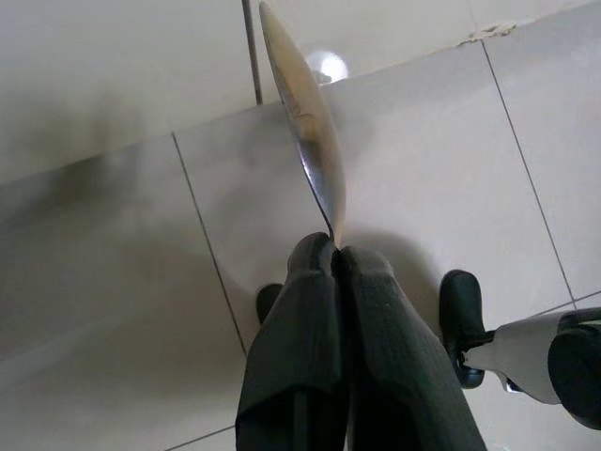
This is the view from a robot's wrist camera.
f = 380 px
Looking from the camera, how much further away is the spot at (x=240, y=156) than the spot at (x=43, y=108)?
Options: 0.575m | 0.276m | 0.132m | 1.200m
0.276m
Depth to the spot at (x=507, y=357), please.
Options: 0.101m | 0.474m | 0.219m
0.474m
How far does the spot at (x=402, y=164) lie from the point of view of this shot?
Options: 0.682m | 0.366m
0.682m
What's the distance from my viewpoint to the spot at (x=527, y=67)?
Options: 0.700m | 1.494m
0.700m
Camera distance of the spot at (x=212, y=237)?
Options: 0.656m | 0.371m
0.656m
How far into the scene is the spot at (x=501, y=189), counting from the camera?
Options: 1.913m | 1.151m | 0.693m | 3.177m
0.693m
